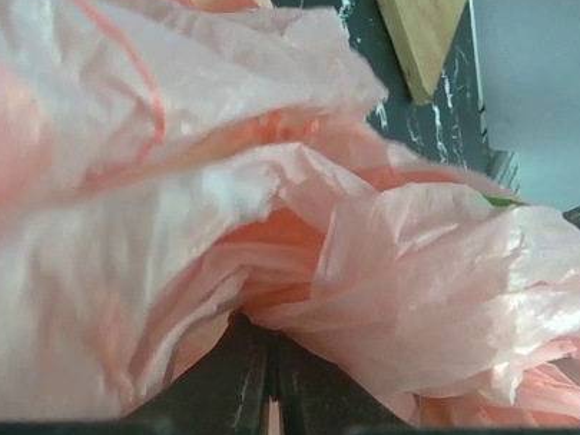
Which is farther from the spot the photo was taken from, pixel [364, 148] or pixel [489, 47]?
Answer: I think pixel [489, 47].
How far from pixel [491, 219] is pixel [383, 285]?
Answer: roughly 23 mm
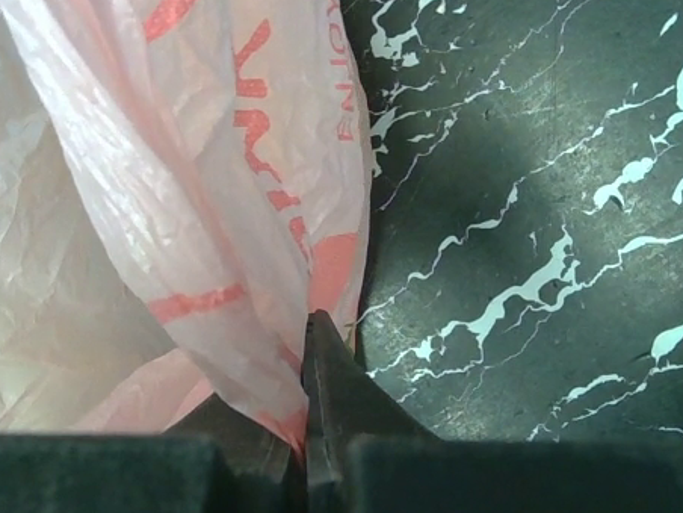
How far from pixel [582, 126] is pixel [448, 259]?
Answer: roughly 83 mm
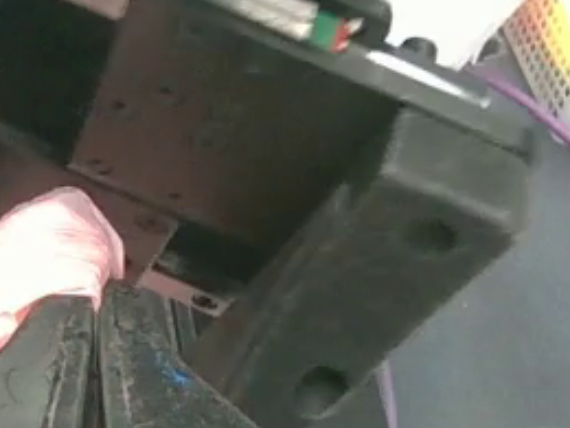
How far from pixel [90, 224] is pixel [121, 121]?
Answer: roughly 24 mm
